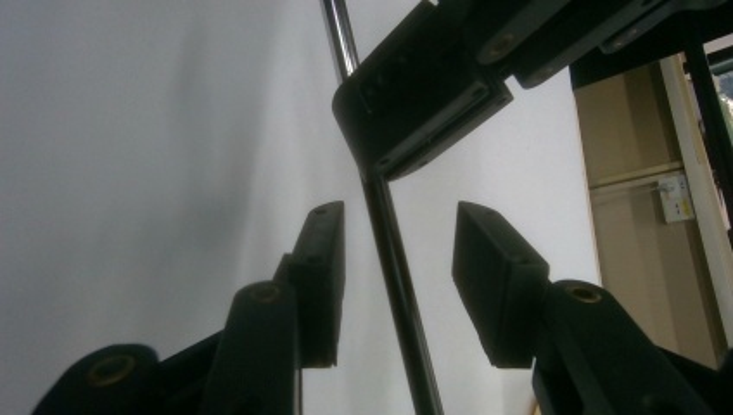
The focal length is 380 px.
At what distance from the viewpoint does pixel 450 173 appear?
0.23m

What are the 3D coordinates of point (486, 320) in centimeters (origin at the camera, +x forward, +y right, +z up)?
(8.3, 2.7, -2.5)

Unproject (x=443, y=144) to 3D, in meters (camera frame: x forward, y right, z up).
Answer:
(0.097, 0.020, 0.017)

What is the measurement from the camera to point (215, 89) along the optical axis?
134 millimetres

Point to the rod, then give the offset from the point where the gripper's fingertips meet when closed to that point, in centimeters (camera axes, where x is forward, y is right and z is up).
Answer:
(393, 260), offset (-1.0, -0.1, -0.6)

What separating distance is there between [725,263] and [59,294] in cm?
155.7

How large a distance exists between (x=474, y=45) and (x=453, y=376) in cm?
17.6

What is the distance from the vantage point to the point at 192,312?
115 mm

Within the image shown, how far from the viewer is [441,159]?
232 mm

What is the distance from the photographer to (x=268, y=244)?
138 mm

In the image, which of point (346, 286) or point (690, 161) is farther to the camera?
point (690, 161)

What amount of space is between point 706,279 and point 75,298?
1.58 metres

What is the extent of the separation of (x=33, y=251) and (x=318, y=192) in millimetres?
93

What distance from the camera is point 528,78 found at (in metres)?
0.09

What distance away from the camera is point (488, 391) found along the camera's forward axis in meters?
0.22

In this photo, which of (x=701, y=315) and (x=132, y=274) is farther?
(x=701, y=315)

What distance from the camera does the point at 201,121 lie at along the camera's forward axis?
12.8 cm
